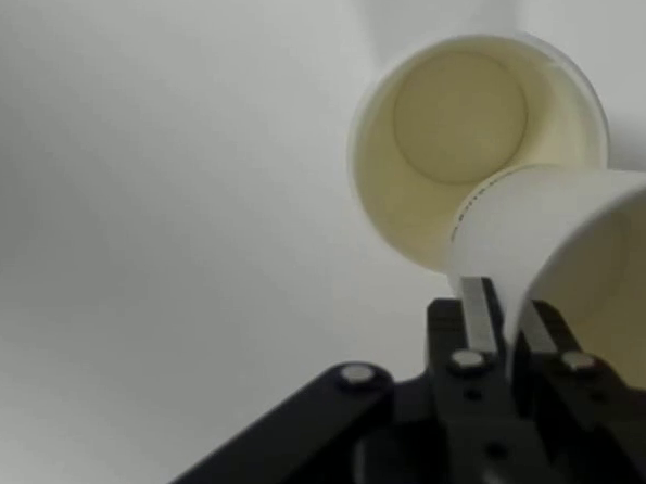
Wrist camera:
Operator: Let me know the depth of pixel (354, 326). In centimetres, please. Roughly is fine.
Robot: Close to 35 cm.
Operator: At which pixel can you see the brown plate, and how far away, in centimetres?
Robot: I can't find the brown plate in this picture.
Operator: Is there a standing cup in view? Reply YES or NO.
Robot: YES
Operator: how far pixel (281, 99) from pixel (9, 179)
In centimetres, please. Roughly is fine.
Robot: It comes to 13 cm.
